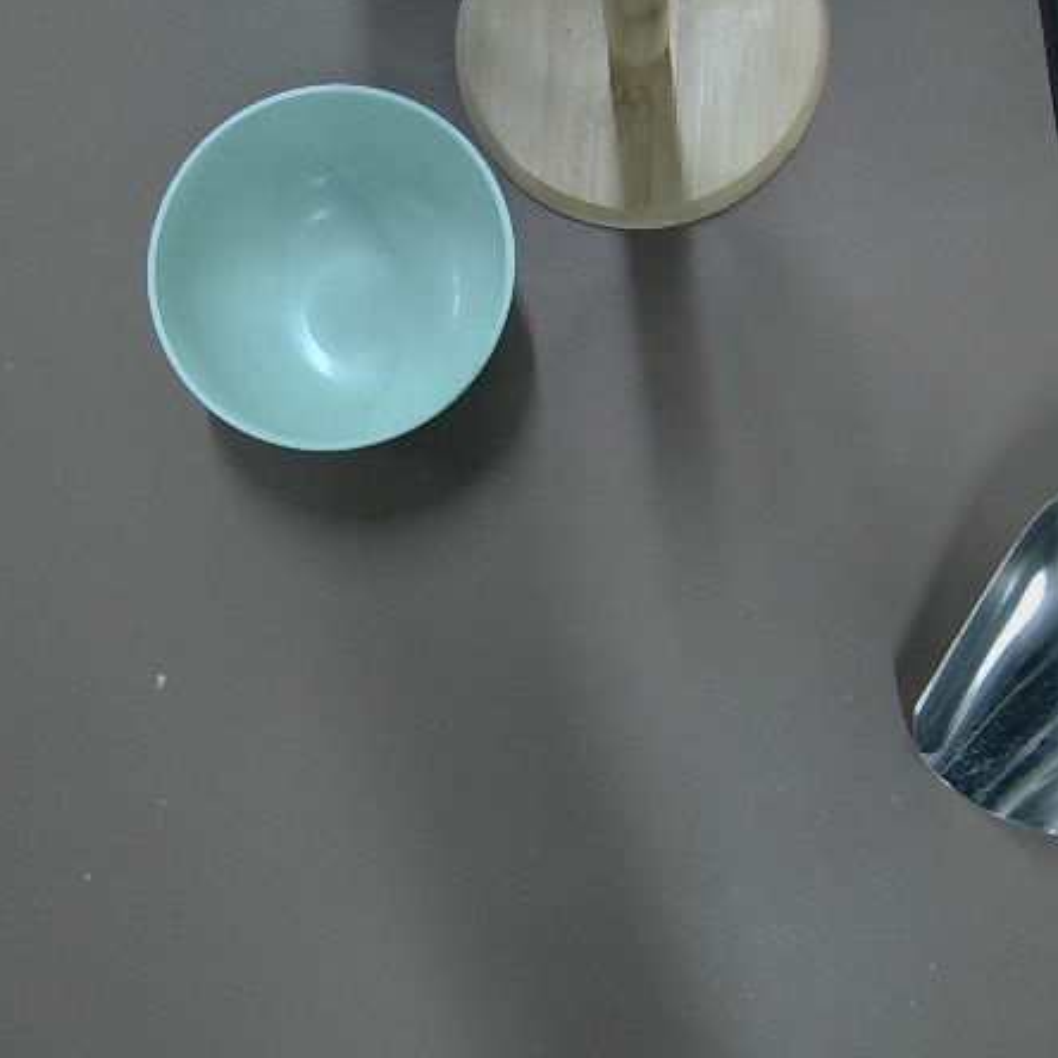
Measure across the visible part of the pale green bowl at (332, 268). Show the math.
Real span ≈ 13.3 cm
Edge pixels: (148, 268), (513, 268)
Span in the image = 513 - 148 = 365 px
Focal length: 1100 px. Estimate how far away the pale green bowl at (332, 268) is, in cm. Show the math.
Distance from the camera = focal length × real span / span in the image = 1100 × 13.3 / 365 = 40.1 cm
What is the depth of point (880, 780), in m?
0.427
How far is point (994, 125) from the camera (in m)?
0.440
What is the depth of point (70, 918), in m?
0.444
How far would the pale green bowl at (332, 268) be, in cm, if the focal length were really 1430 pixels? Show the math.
Distance from the camera = focal length × real span / span in the image = 1430 × 13.3 / 365 = 52.1 cm
